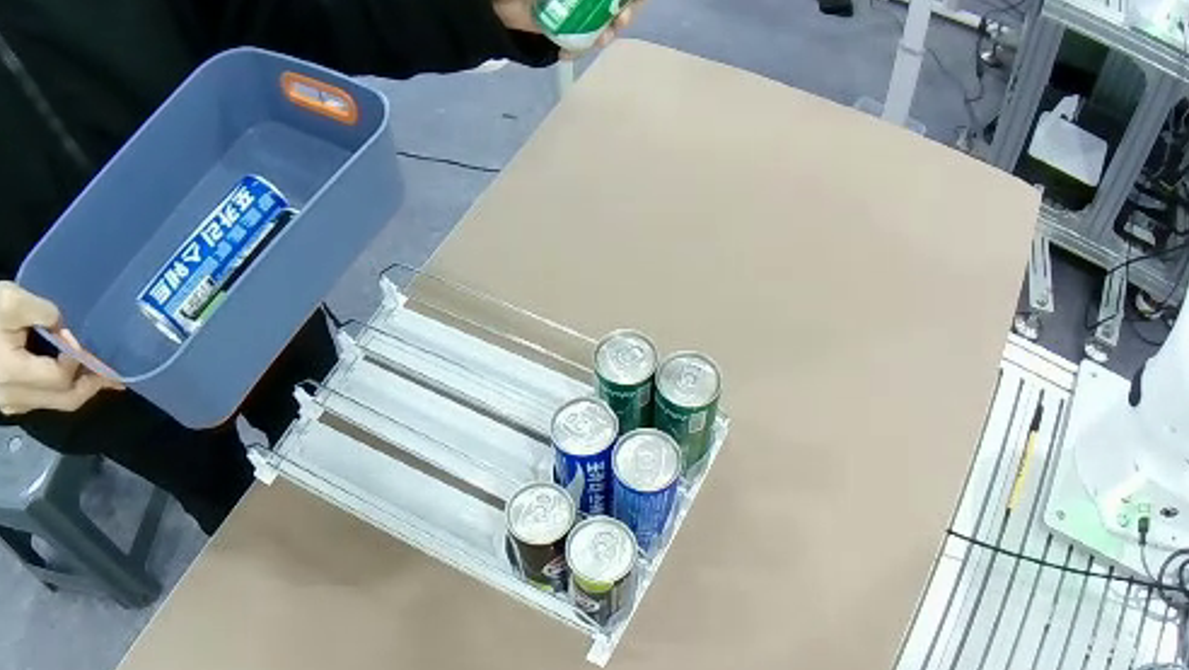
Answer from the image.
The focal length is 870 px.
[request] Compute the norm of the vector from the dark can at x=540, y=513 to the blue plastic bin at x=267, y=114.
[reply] 426 millimeters
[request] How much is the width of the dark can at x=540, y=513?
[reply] 45 millimeters
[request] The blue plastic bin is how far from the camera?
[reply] 723 millimeters
